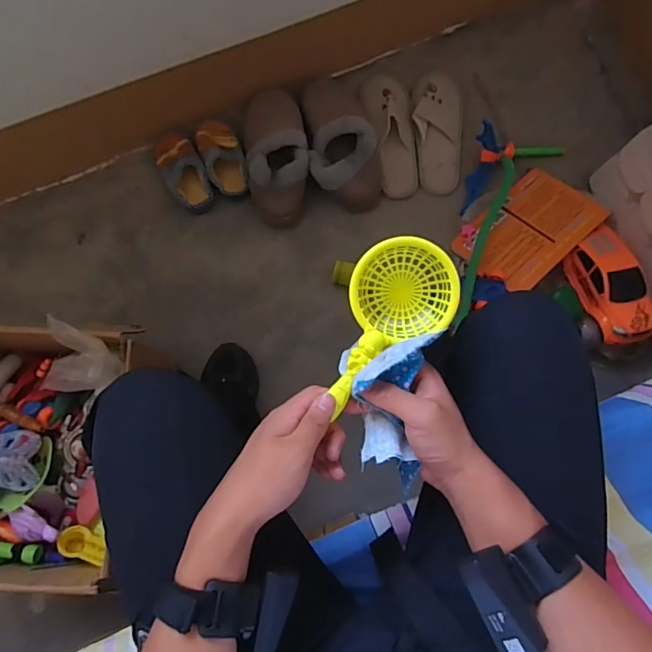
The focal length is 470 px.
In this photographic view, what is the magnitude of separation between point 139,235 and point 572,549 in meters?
0.90

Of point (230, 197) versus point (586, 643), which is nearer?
point (586, 643)

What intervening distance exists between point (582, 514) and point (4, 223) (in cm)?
110.1

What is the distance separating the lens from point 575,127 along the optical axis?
3.289ft

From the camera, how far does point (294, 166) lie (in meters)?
0.91

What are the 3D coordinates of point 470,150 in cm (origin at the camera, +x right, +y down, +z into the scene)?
(29.5, -35.5, 98.7)

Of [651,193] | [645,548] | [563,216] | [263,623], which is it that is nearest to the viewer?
[263,623]

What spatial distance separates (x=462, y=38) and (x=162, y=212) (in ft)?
2.40

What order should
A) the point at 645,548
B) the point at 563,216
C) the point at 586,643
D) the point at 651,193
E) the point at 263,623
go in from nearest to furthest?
1. the point at 586,643
2. the point at 263,623
3. the point at 645,548
4. the point at 651,193
5. the point at 563,216

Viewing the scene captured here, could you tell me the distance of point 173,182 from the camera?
93.7cm

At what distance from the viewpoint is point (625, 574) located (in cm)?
51.7

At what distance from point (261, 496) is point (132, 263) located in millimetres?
733

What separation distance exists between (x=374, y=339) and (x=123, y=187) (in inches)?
31.50

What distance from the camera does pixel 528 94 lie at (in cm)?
103.6

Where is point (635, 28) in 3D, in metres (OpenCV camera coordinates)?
(0.647, -0.619, 1.023)

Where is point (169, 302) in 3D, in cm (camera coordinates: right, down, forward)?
(-29.9, -4.2, 91.7)

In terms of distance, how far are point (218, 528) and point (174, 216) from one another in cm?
75.7

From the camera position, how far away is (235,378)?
84.7cm

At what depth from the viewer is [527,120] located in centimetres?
104.0

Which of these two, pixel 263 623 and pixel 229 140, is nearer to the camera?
pixel 263 623

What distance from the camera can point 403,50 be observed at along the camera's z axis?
3.440 feet

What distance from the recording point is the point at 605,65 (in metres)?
1.07

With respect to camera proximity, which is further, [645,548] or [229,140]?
[229,140]
